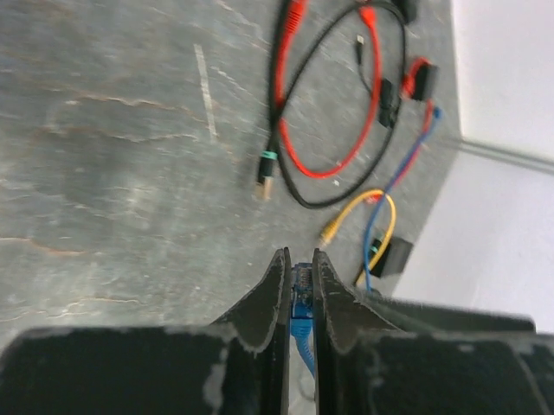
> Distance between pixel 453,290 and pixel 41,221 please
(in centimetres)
The distance is about 83.2 cm.
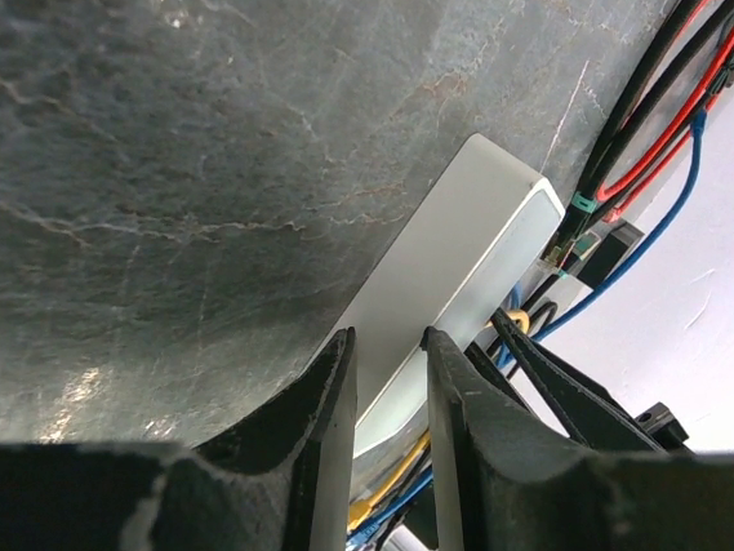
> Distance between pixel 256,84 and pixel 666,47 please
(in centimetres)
The distance is about 21.2 cm.
